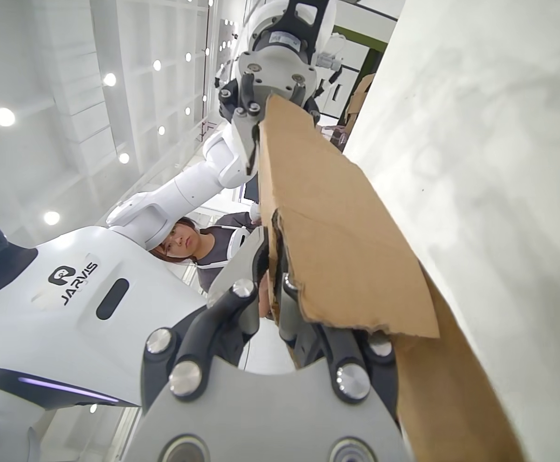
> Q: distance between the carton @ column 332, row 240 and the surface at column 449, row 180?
0.240 metres.
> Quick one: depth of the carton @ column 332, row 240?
0.084 metres.
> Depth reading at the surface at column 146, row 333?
0.354 metres.
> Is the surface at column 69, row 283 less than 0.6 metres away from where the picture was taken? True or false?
True.
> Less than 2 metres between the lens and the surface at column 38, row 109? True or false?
False.
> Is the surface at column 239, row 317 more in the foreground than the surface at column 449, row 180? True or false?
True.
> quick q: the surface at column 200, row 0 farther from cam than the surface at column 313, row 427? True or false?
True.
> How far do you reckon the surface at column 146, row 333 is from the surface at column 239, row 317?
0.370 metres.
